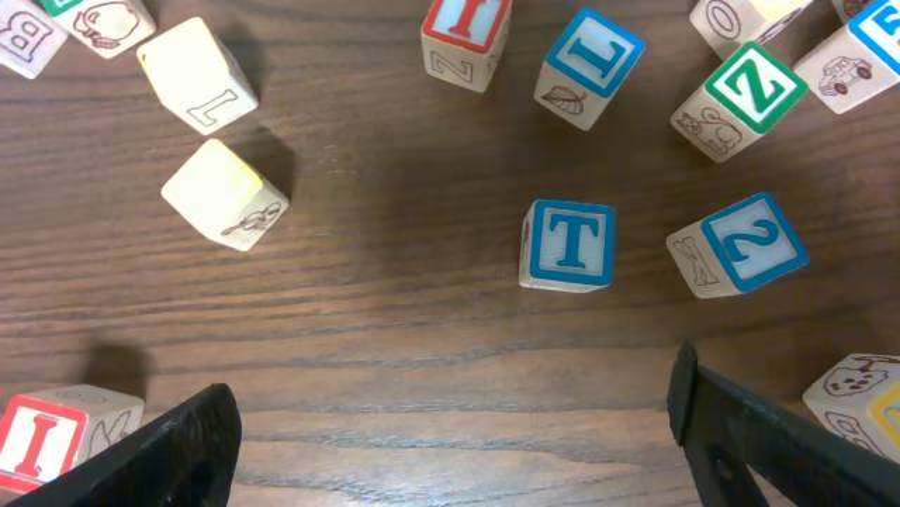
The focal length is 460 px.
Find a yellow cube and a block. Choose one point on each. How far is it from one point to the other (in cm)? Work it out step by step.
Yellow cube: at (229, 203), depth ≈ 17.3 cm
Block: at (598, 49), depth ≈ 17.8 cm
Difference across the image ≈ 15.5 cm
Depth difference = 17.8 - 17.3 = 0.5 cm
Straight-line distance = sqrt(difference across the image^2 + depth difference^2) = sqrt(15.5^2 + 0.5^2) = 15.5 cm
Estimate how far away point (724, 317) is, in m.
0.19
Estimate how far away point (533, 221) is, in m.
0.17
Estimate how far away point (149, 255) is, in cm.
20.2
